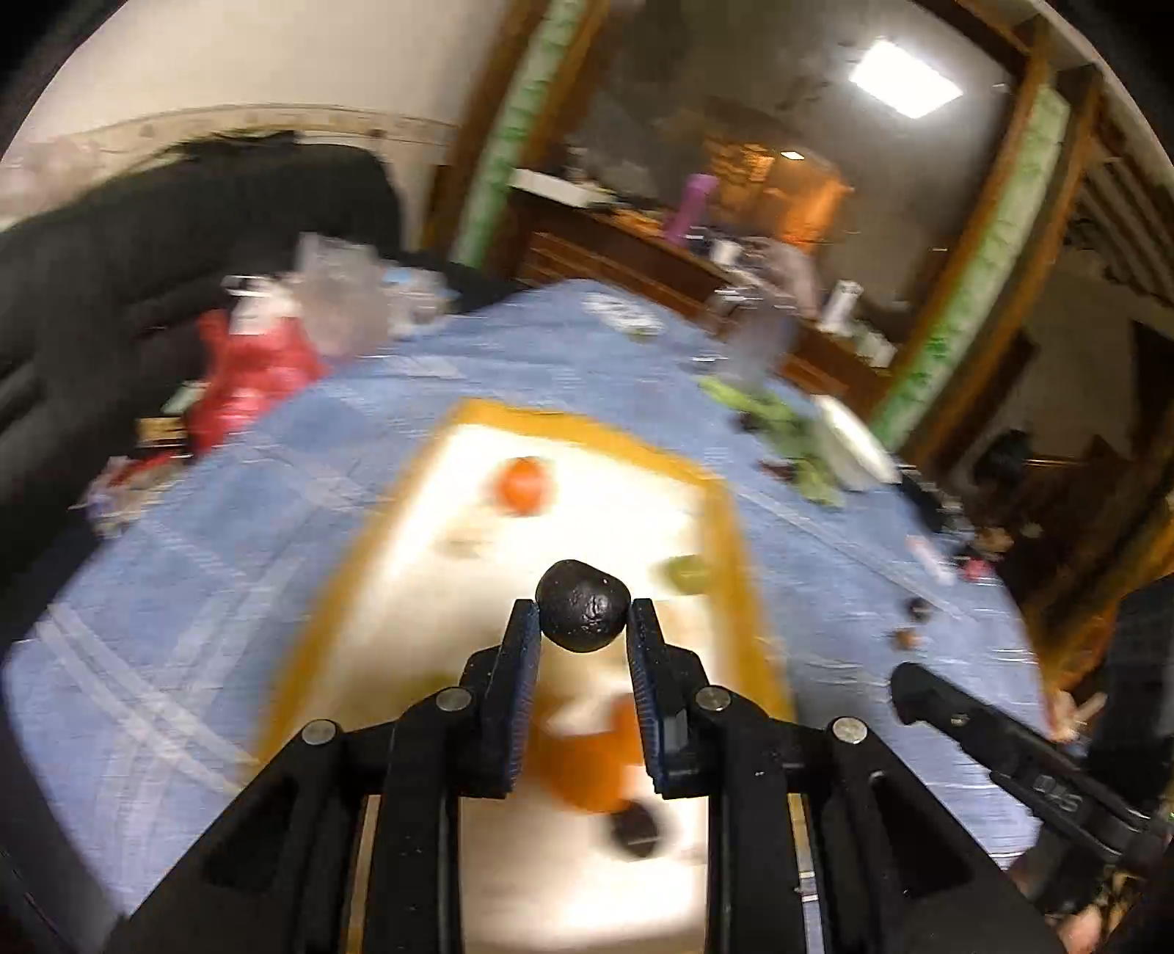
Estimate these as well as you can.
Q1. camera to the small green fruit @ (x=686, y=573) distance pls
Roughly is fine.
A1. Around 0.26 m

Q2. Estimate the lone orange's real width, not how big it looks in the image. Roughly is fine.
A2. Around 0.03 m

Q3. Find which of the blurred dark fruit @ (x=634, y=829) and the tray lies farther from the camera.
A3. The tray

Q4. Can you tell how far the lone orange is from the camera? Roughly is fine.
A4. Around 0.26 m

Q5. Distance from the tray @ (x=723, y=529) to the blurred dark fruit @ (x=634, y=829)? Roughly is fine.
A5. Around 0.19 m

